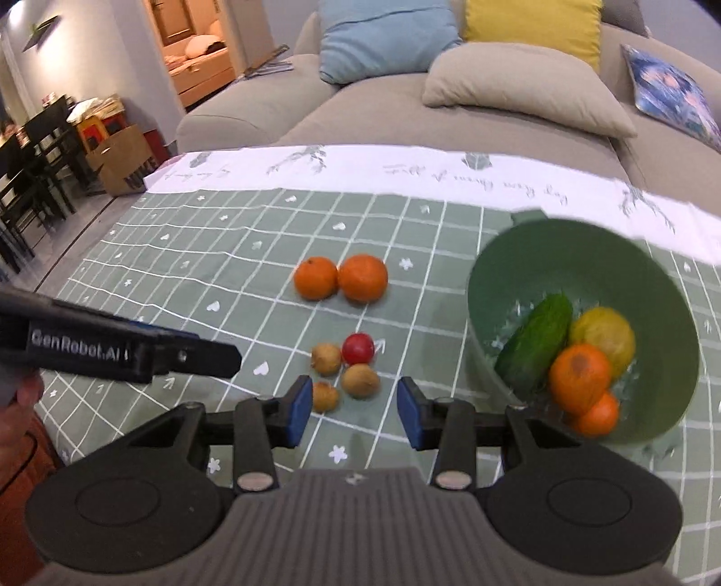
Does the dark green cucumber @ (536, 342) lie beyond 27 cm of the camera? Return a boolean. false
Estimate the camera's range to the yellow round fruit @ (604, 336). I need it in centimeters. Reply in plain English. In camera coordinates, the yellow round fruit @ (604, 336) has a depth of 19.2 cm.
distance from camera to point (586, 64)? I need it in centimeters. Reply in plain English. Seen from the camera, point (586, 64) lies at a depth of 56.3 cm.
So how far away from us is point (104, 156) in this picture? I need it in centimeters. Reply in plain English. The camera is separated from point (104, 156) by 138.4 cm.
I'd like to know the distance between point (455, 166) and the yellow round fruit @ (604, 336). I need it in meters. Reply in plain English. The Euclidean distance from point (455, 166) to the yellow round fruit @ (604, 336) measures 0.347 m.
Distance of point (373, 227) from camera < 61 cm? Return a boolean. true
